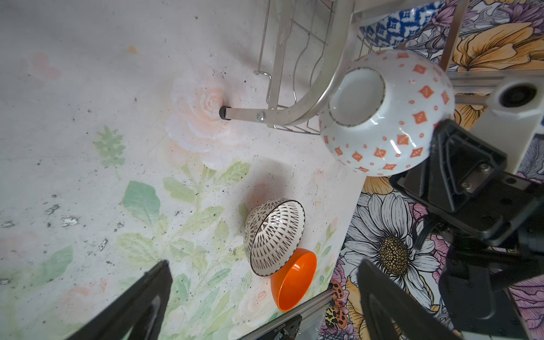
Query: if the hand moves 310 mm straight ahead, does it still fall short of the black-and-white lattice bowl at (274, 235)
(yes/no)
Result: No.
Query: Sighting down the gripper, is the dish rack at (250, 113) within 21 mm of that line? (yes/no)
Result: No.
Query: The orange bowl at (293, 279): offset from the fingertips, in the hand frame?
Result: 63 mm to the right, 288 mm down and 189 mm forward from the fingertips.
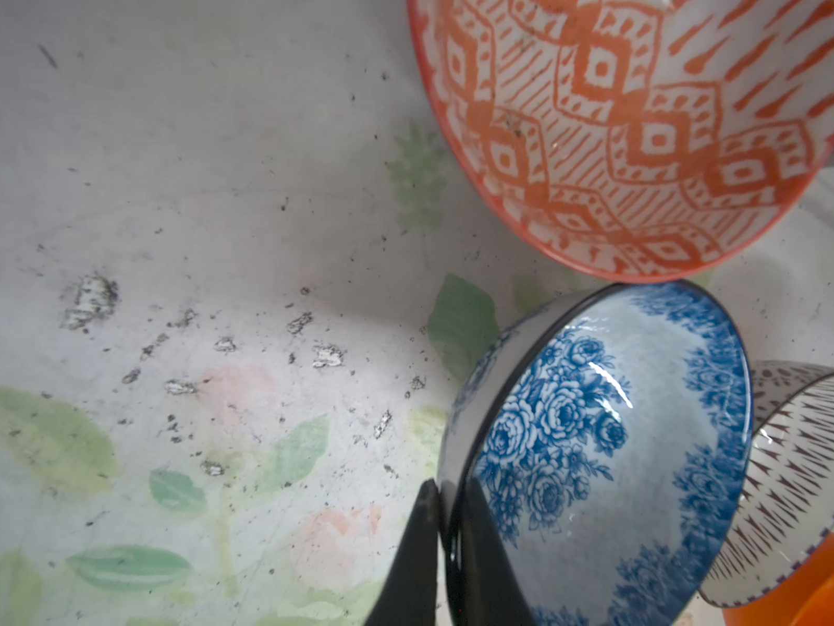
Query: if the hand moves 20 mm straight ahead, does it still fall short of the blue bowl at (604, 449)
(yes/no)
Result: Yes.
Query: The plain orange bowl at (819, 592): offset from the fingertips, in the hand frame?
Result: 214 mm to the right, 144 mm down and 48 mm forward from the fingertips.
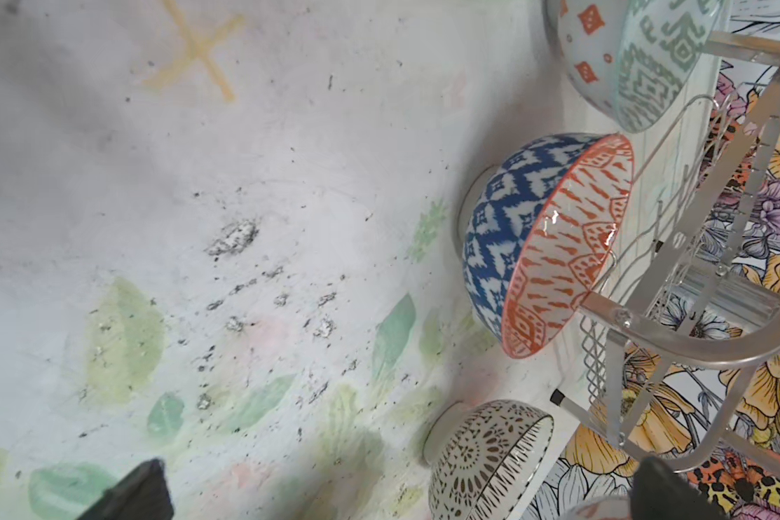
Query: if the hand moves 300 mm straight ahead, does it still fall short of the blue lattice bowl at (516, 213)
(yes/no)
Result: No.
